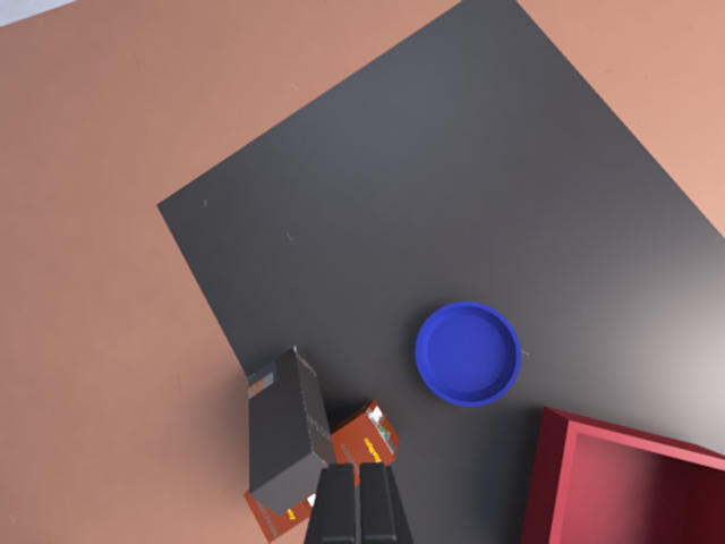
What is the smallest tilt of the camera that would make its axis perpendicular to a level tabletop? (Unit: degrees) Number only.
12
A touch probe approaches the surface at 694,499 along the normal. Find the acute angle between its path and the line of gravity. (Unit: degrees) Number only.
90
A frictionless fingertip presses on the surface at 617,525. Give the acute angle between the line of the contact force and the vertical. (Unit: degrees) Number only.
0
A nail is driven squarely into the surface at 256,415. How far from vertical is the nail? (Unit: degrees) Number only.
49
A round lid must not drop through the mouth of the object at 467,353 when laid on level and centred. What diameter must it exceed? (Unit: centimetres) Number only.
7
